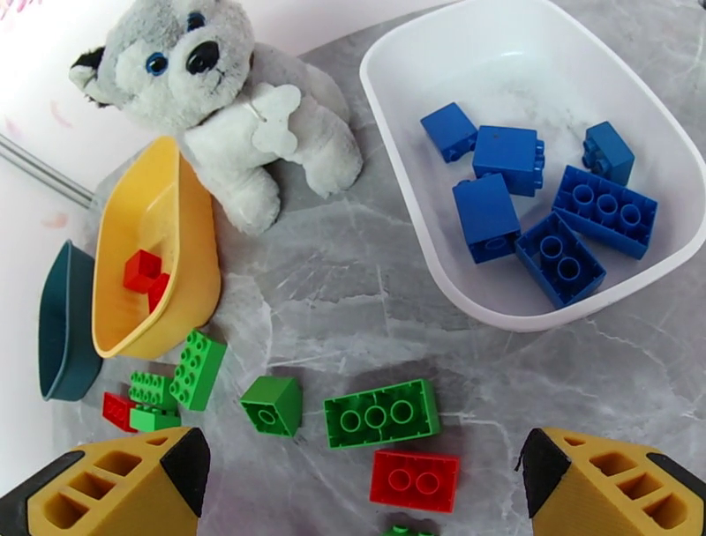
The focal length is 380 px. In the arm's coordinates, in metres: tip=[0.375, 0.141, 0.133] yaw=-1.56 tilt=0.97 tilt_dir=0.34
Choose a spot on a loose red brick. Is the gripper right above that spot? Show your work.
Loose red brick: at (414, 480)
Spot straight below the gripper: (460, 434)
Error right in the picture: about -0.021 m
Error up in the picture: about -0.025 m
Picture right, in the arm's axes = (cos(yaw), sin(yaw)) = (cos(-1.56), sin(-1.56)) = (0.011, -1.000)
Picture up, in the arm's axes = (-sin(yaw), cos(yaw)) = (1.000, 0.011)
Move = error right * picture right + error up * picture up = -0.021 * (0.011, -1.000) + (-0.025) * (1.000, 0.011) = (-0.025, 0.021) m
New position = tip + move = (0.375, 0.141) + (-0.025, 0.021) = (0.350, 0.162) m
Distance to move = sqrt((-0.025)^2 + 0.021^2) = 0.033 m
Lined up (within 0.02 m)? 0.033 >= 0.02, so no
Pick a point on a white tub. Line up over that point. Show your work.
White tub: at (530, 70)
Spot straight below the gripper: (460, 434)
Error right in the picture: about 0.100 m
Error up in the picture: about 0.259 m
Picture right, in the arm's axes = (cos(yaw), sin(yaw)) = (cos(-1.56), sin(-1.56)) = (0.011, -1.000)
Picture up, in the arm's axes = (-sin(yaw), cos(yaw)) = (1.000, 0.011)
Move = error right * picture right + error up * picture up = 0.100 * (0.011, -1.000) + 0.259 * (1.000, 0.011) = (0.260, -0.097) m
New position = tip + move = (0.375, 0.141) + (0.260, -0.097) = (0.635, 0.044) m
Distance to move = sqrt(0.260^2 + (-0.097)^2) = 0.278 m
Lined up before moving (within 0.02 m)? 0.278 >= 0.02, so no
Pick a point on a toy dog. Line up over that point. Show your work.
Toy dog: at (255, 132)
Spot straight below the gripper: (460, 434)
Error right in the picture: about -0.100 m
Error up in the picture: about 0.192 m
Picture right, in the arm's axes = (cos(yaw), sin(yaw)) = (cos(-1.56), sin(-1.56)) = (0.011, -1.000)
Picture up, in the arm's axes = (-sin(yaw), cos(yaw)) = (1.000, 0.011)
Move = error right * picture right + error up * picture up = -0.100 * (0.011, -1.000) + 0.192 * (1.000, 0.011) = (0.191, 0.102) m
New position = tip + move = (0.375, 0.141) + (0.191, 0.102) = (0.566, 0.243) m
Distance to move = sqrt(0.191^2 + 0.102^2) = 0.217 m
Lined up before moving (within 0.02 m)? 0.217 >= 0.02, so no
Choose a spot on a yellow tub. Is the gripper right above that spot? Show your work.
Yellow tub: at (191, 246)
Spot straight below the gripper: (460, 434)
Error right in the picture: about -0.190 m
Error up in the picture: about 0.141 m
Picture right, in the arm's axes = (cos(yaw), sin(yaw)) = (cos(-1.56), sin(-1.56)) = (0.011, -1.000)
Picture up, in the arm's axes = (-sin(yaw), cos(yaw)) = (1.000, 0.011)
Move = error right * picture right + error up * picture up = -0.190 * (0.011, -1.000) + 0.141 * (1.000, 0.011) = (0.139, 0.192) m
New position = tip + move = (0.375, 0.141) + (0.139, 0.192) = (0.514, 0.333) m
Distance to move = sqrt(0.139^2 + 0.192^2) = 0.237 m
Lined up (within 0.02 m)? 0.237 >= 0.02, so no
